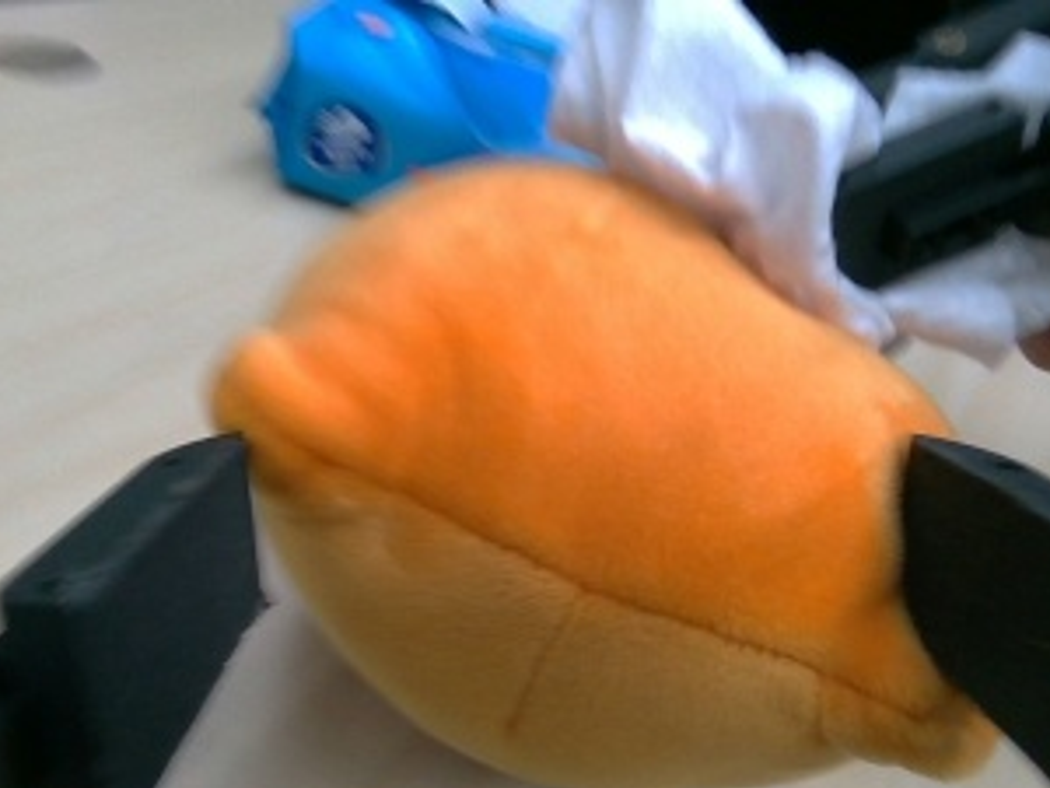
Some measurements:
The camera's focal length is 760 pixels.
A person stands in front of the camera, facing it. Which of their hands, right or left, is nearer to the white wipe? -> left
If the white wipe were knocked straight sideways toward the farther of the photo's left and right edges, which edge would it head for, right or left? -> left
